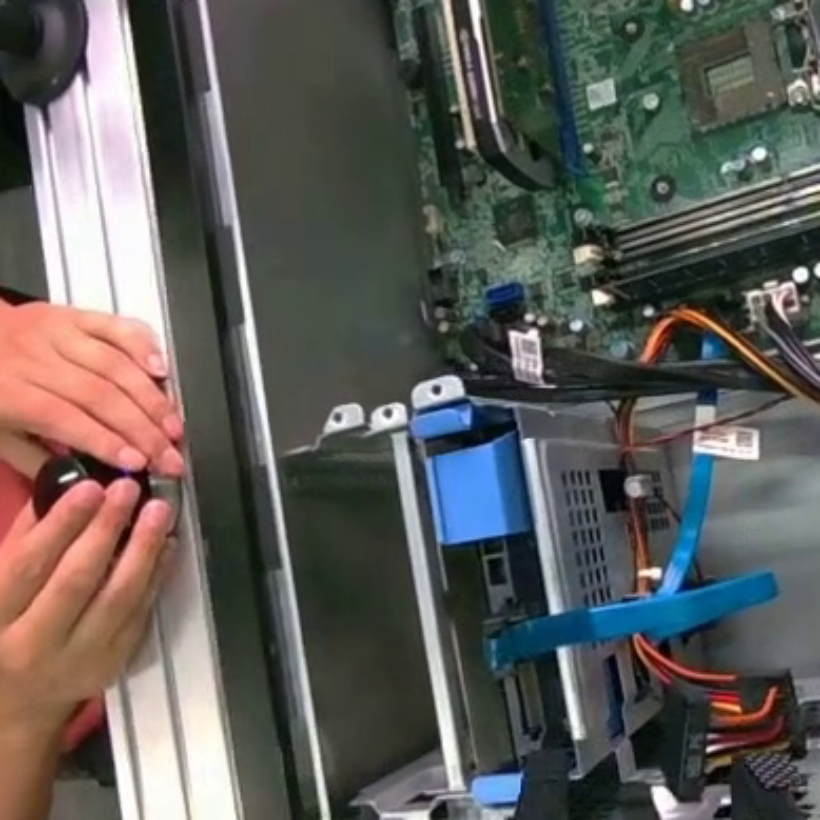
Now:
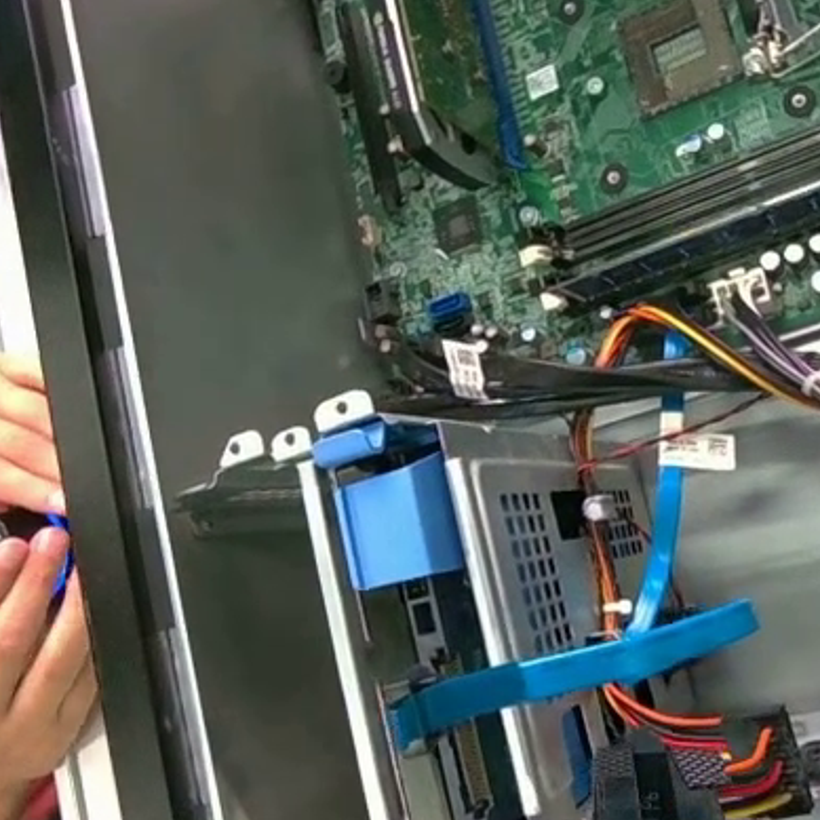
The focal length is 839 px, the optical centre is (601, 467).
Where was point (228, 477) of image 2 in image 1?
[329, 441]
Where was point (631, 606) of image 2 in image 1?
[661, 573]
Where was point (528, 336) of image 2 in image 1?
[575, 326]
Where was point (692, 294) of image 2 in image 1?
[729, 300]
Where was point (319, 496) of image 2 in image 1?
[410, 463]
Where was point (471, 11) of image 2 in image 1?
[541, 25]
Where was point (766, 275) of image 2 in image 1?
[796, 287]
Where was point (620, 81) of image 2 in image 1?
[674, 98]
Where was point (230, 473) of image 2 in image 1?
[331, 438]
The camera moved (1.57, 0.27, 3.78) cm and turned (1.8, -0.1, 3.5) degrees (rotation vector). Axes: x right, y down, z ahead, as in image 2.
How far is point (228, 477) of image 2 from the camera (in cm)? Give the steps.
Match in image 1: (329, 441)
Lens distortion: small
Without the rotation = (329, 441) rotated by (-1.8, 0.1, -3.5) degrees = (330, 484)
Parallax in x = 330 − 228 = 102 px
Pixels from centre = 330 − 601 = -271 px
Depth = (focal length × move right − pixels from centre × move ahead) ÷ parallax = (839 × 1.57 − (-271) × 3.78) ÷ 102 = (1317.23 − (-1024.38)) ÷ 102 = 2341.61 ÷ 102 = 23.0 cm
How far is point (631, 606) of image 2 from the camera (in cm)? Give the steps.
Match in image 1: (661, 573)
Lens distortion: small
Without the rotation = (661, 573) rotated by (-1.8, 0.1, -3.5) degrees = (670, 596)
Parallax in x = 670 − 631 = 39 px
Pixels from centre = 670 − 601 = 69 px
Depth = (focal length × move right − pixels from centre × move ahead) ÷ parallax = (839 × 1.57 − 69 × 3.78) ÷ 39 = (1317.23 − 260.82) ÷ 39 = 1056.41 ÷ 39 = 27.1 cm
